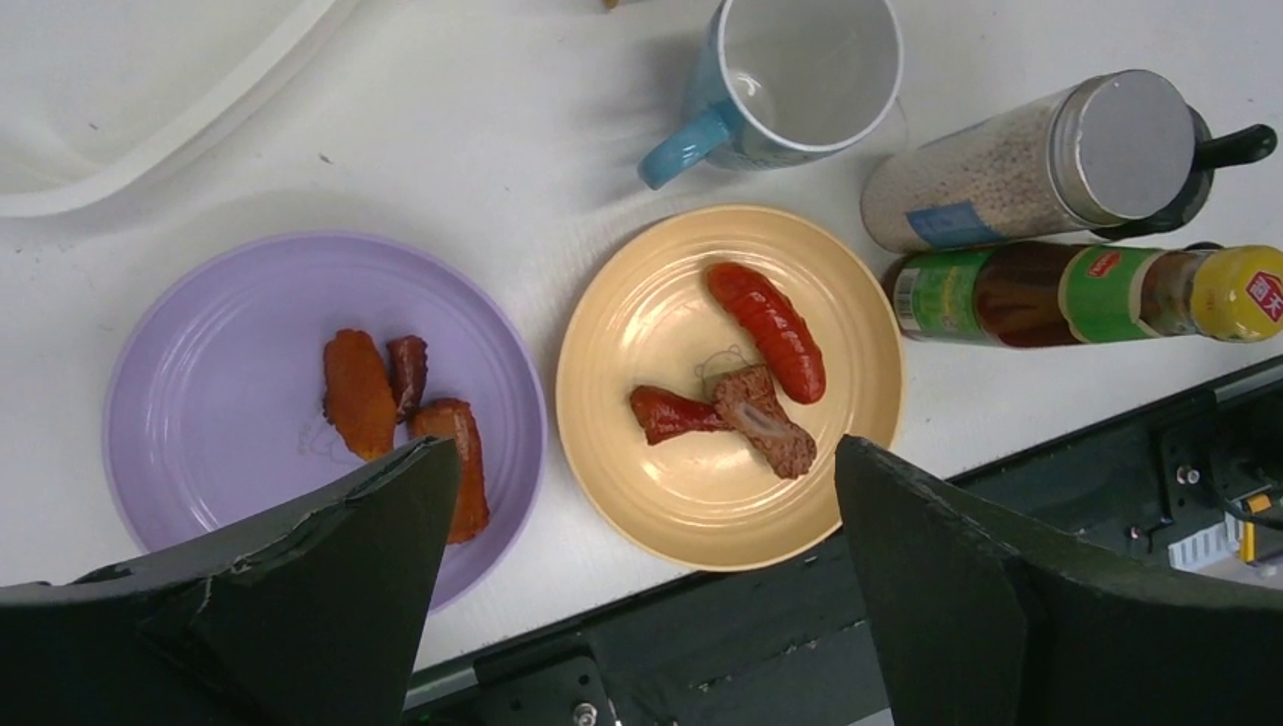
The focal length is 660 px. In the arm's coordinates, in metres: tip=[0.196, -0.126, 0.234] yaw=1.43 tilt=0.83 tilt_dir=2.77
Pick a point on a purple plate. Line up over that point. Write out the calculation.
Purple plate: pixel (220, 439)
Going straight down, the gripper lands at: (559, 377)
Gap right in the picture ≈ -0.165 m
Gap up in the picture ≈ -0.029 m
Picture right, in the arm's axes = (cos(yaw), sin(yaw)) = (cos(1.43), sin(1.43)) = (0.140, 0.990)
Picture up, in the arm's axes = (-sin(yaw), cos(yaw)) = (-0.990, 0.140)
Move = gap right * picture right + gap up * picture up = -0.165 * (0.140, 0.990) + (-0.029) * (-0.990, 0.140) = (0.006, -0.167) m
New position = tip + move = (0.196, -0.126) + (0.006, -0.167) = (0.202, -0.293) m
Length of the move = sqrt(0.006^2 + (-0.167)^2) = 0.167 m
Lined up already (within 0.02 m)? 0.167 >= 0.02, so no
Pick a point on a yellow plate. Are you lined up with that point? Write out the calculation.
Yellow plate: pixel (692, 498)
Going straight down, the gripper lands at: (559, 377)
Gap right in the picture ≈ 0.075 m
Gap up in the picture ≈ -0.072 m
Picture right, in the arm's axes = (cos(yaw), sin(yaw)) = (cos(1.43), sin(1.43)) = (0.140, 0.990)
Picture up, in the arm's axes = (-sin(yaw), cos(yaw)) = (-0.990, 0.140)
Move = gap right * picture right + gap up * picture up = 0.075 * (0.140, 0.990) + (-0.072) * (-0.990, 0.140) = (0.082, 0.064) m
New position = tip + move = (0.196, -0.126) + (0.082, 0.064) = (0.278, -0.062) m
Length of the move = sqrt(0.082^2 + 0.064^2) = 0.104 m
Lined up (within 0.02 m)? 0.104 >= 0.02, so no
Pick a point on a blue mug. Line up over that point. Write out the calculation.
Blue mug: pixel (795, 79)
Going straight down, the gripper lands at: (559, 377)
Gap right in the picture ≈ 0.119 m
Gap up in the picture ≈ 0.151 m
Picture right, in the arm's axes = (cos(yaw), sin(yaw)) = (cos(1.43), sin(1.43)) = (0.140, 0.990)
Picture up, in the arm's axes = (-sin(yaw), cos(yaw)) = (-0.990, 0.140)
Move = gap right * picture right + gap up * picture up = 0.119 * (0.140, 0.990) + 0.151 * (-0.990, 0.140) = (-0.133, 0.139) m
New position = tip + move = (0.196, -0.126) + (-0.133, 0.139) = (0.063, 0.013) m
Length of the move = sqrt((-0.133)^2 + 0.139^2) = 0.192 m
Lined up already (within 0.02 m)? 0.192 >= 0.02, so no
